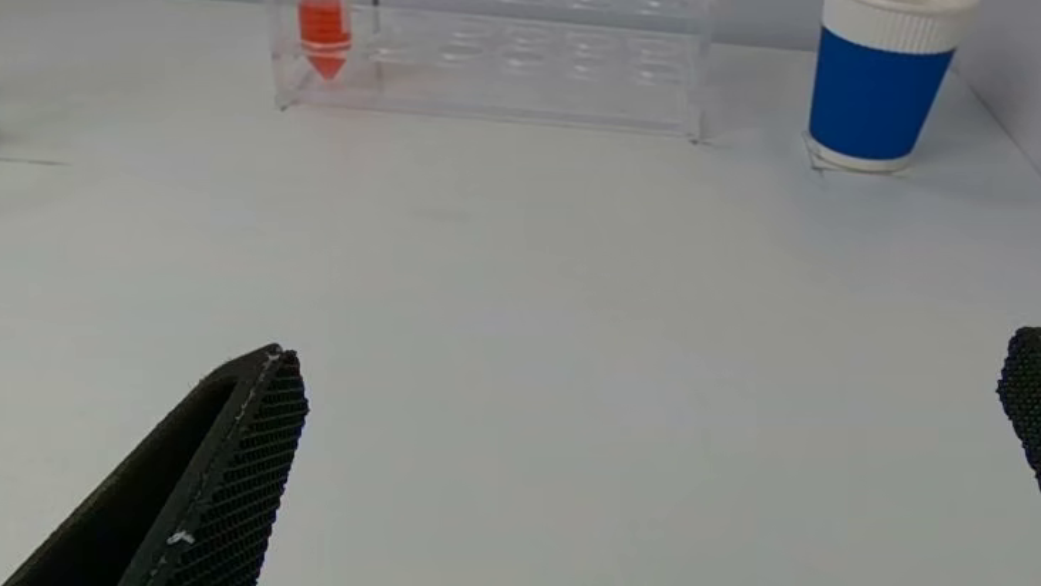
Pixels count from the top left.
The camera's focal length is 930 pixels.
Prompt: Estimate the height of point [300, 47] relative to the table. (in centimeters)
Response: It's 2.9 cm up.

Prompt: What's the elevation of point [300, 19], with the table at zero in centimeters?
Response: It's 4.3 cm up.

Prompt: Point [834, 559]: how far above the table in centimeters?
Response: Its height is 0.0 cm.

